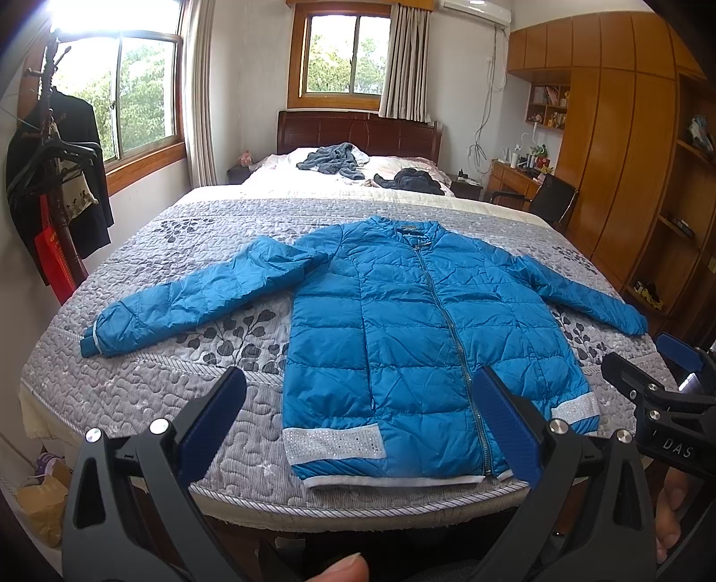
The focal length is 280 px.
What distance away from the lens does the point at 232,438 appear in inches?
9.81

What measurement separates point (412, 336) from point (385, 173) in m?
2.25

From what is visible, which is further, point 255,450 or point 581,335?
point 581,335

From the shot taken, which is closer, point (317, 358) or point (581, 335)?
point (317, 358)

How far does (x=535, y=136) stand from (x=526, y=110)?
368mm

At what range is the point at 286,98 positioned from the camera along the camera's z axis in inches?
96.36

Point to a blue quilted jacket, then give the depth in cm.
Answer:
(402, 340), 35.1 cm

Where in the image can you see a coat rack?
(53,172)

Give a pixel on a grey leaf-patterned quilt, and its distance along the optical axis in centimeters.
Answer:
(176,272), 46.9 centimeters

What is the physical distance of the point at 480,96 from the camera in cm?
236.2

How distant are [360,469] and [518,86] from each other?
3857mm

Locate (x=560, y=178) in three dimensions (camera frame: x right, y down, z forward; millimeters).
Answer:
(1629, -937, 1656)

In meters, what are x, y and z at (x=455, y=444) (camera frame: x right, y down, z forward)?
(0.097, 0.155, 0.240)

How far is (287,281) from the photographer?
1.387 feet

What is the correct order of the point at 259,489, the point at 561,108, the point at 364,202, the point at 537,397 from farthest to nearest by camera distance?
1. the point at 561,108
2. the point at 364,202
3. the point at 537,397
4. the point at 259,489

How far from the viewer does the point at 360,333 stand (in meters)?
0.36

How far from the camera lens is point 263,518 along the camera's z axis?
187mm

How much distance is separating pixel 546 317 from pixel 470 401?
0.835ft

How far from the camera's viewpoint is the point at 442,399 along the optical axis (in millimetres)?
289

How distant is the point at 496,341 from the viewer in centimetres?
35.0
